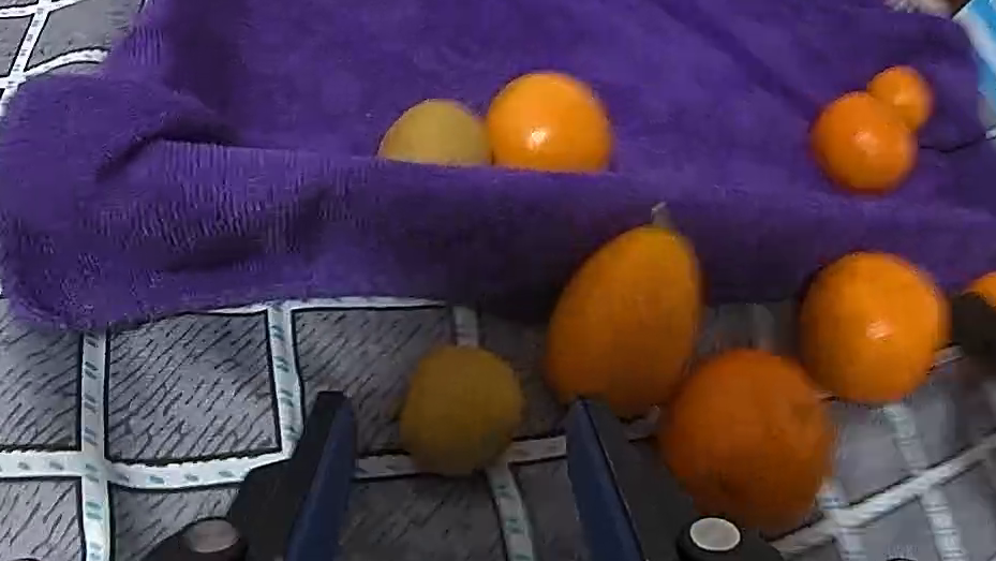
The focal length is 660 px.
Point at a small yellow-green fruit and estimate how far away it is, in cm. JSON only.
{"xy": [462, 408], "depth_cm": 12.0}
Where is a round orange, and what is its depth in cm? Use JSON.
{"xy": [746, 438], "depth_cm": 11.6}
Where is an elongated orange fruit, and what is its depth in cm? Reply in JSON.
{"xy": [623, 320], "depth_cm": 12.6}
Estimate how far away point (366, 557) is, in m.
0.111
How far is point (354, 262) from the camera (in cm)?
13.4
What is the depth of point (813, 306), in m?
0.156
